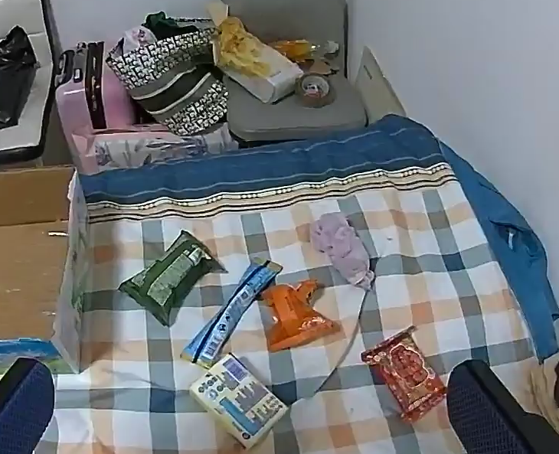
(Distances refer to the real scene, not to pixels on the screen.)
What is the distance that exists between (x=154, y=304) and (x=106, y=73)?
96.8cm

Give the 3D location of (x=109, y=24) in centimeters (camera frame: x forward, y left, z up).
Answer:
(139.5, 55.8, 67.5)

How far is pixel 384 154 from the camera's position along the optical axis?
0.760 metres

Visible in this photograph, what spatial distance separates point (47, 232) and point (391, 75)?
974mm

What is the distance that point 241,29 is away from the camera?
1.343 m

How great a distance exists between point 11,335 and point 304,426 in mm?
389

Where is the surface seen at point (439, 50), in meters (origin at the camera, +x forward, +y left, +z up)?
(0.952, -0.357, 0.387)

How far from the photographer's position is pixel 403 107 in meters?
1.173

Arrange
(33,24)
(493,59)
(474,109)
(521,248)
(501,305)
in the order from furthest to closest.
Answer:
(33,24), (474,109), (493,59), (521,248), (501,305)

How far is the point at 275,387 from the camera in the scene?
0.538 meters

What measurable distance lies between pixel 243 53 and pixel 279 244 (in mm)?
859

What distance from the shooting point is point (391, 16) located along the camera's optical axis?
116.5 centimetres

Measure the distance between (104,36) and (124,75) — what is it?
0.347m

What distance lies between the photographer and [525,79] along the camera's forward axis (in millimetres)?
684

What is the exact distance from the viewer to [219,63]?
1.361 m

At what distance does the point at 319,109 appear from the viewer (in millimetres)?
1348

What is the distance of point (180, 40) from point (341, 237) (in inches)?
35.91

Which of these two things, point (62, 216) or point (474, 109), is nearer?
point (62, 216)

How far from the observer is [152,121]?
4.565 feet

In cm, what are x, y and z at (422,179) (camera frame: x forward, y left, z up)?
(73.3, -23.0, 7.6)

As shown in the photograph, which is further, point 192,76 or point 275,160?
point 192,76

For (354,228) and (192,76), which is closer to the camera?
(354,228)

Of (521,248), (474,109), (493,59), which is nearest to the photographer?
(521,248)
